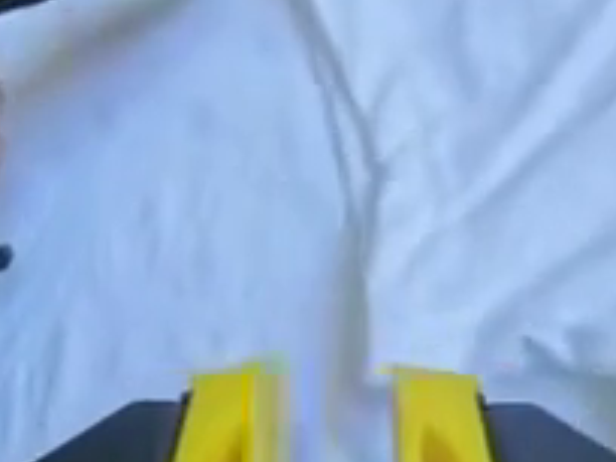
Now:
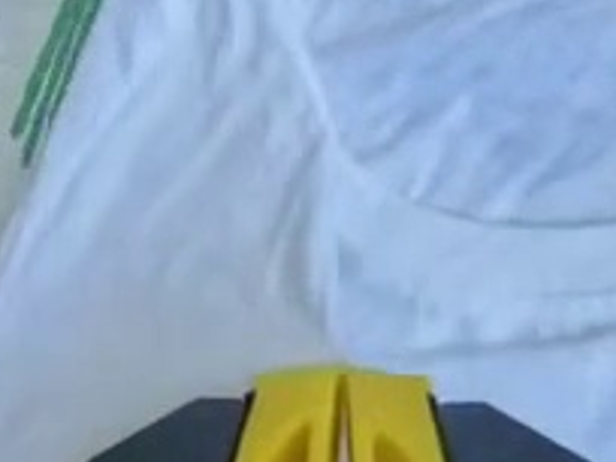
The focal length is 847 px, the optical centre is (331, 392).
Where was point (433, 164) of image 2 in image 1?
out of view
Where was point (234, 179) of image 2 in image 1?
out of view
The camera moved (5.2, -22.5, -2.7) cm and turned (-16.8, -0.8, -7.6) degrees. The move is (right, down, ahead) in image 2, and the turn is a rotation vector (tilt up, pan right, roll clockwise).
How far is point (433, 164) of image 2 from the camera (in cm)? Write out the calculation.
Match in image 1: out of view, so can't triangulate
Depth by eye ≈ 21.3 cm
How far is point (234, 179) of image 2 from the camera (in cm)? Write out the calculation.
Match in image 1: out of view, so can't triangulate
Depth by eye ≈ 24.9 cm
